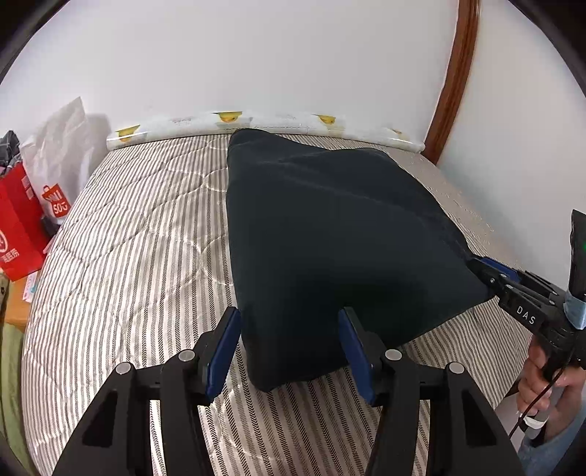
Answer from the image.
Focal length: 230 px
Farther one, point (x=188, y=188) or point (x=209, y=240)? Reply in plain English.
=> Point (x=188, y=188) is further away.
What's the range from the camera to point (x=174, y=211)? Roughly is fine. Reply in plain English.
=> 255 millimetres or so.
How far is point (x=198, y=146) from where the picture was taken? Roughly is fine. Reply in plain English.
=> Around 395 millimetres.
